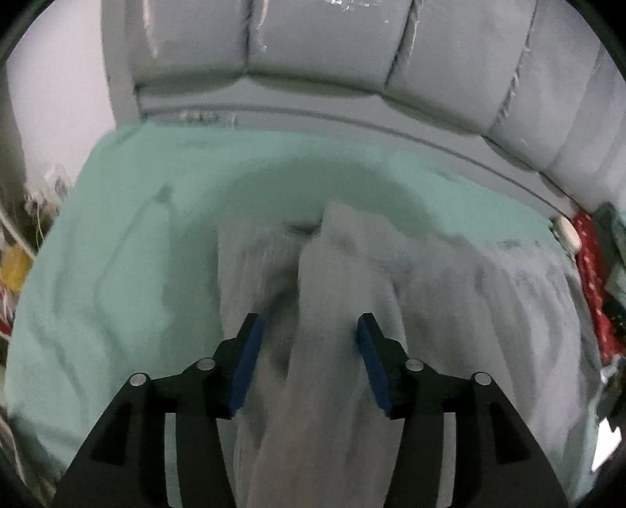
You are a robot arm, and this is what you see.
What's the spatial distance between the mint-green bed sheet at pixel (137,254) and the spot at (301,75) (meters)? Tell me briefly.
Looks like 0.260 m.
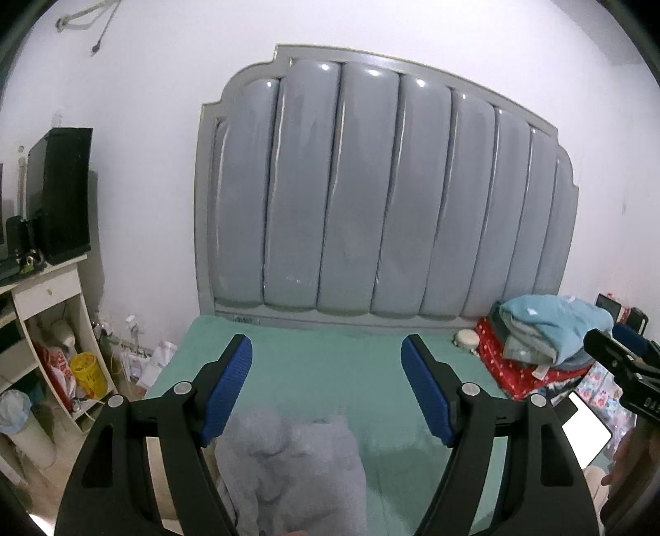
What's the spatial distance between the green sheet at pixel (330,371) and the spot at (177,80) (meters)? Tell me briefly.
Looks like 1.115 m.
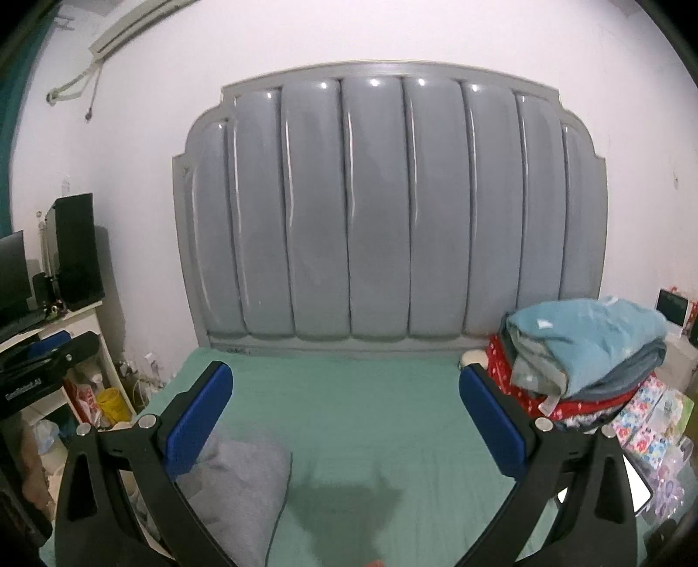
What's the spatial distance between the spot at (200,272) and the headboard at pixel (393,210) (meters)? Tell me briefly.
Looks like 0.602 m.
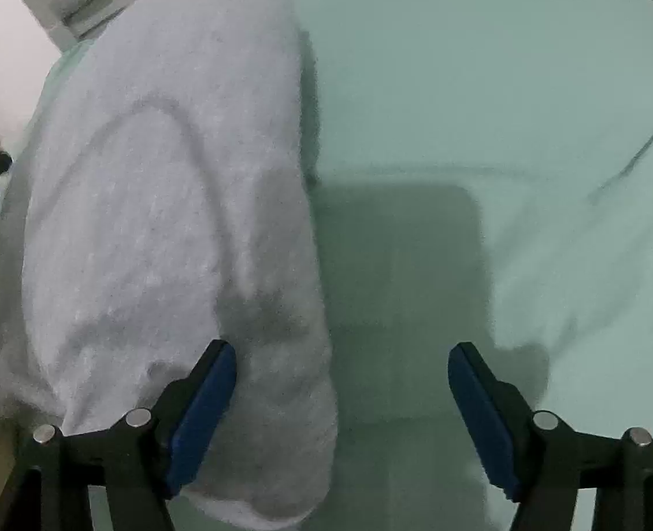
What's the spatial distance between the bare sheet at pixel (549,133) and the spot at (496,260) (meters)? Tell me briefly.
Looks like 0.091 m.
